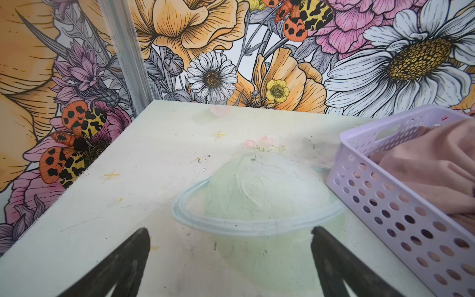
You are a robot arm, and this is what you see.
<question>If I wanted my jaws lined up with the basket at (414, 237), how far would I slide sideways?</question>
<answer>19.5 cm right.</answer>
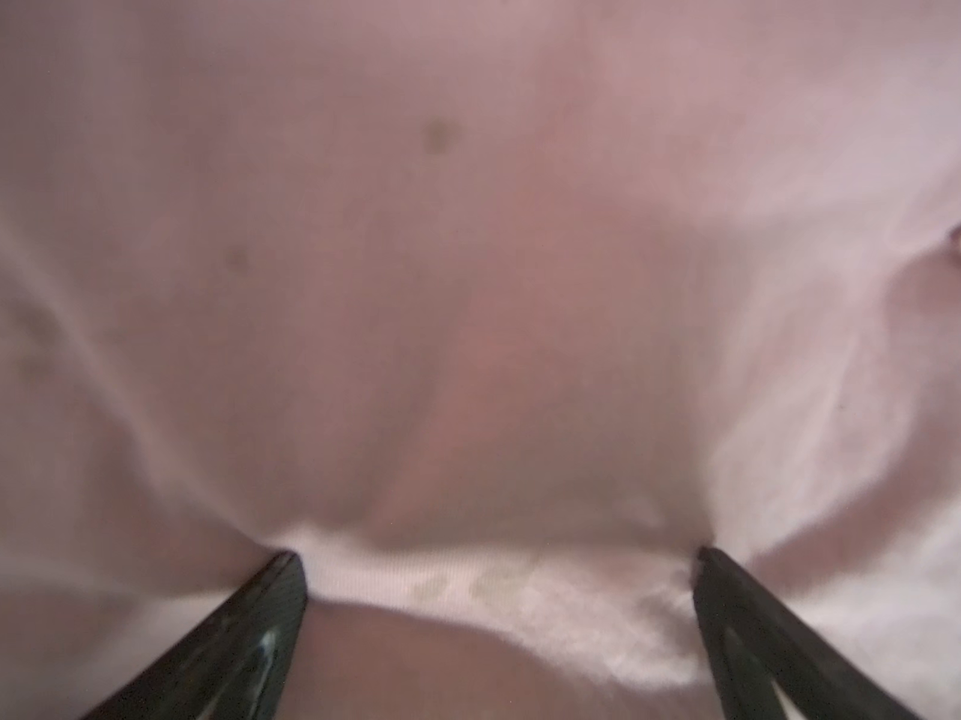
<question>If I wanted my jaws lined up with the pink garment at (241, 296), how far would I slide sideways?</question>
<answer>5.3 cm left.</answer>
